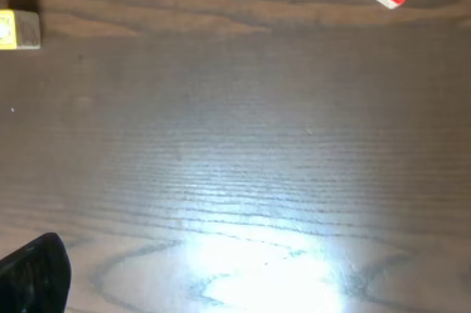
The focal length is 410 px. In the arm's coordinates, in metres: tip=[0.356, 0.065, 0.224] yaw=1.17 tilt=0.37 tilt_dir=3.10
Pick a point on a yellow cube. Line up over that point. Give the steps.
Yellow cube: at (10, 27)
Spot straight below the gripper: (301, 124)
Gap right in the image ≈ -0.225 m
Gap up in the image ≈ 0.076 m
Image right, in the arm's axes = (cos(yaw), sin(yaw)) = (cos(1.17), sin(1.17)) = (0.390, 0.921)
Image up, in the arm's axes = (-sin(yaw), cos(yaw)) = (-0.921, 0.390)
Move = gap right · image right + gap up · image up = -0.225 · (0.390, 0.921) + 0.076 · (-0.921, 0.390) = (-0.158, -0.178) m
Target = tip + move = (0.356, 0.065) + (-0.158, -0.178) = (0.198, -0.113) m
Length of the move = √((-0.158)² + (-0.178)²) = 0.238 m
Lined up before the move (within 0.02 m)? 0.238 ≥ 0.02, so no
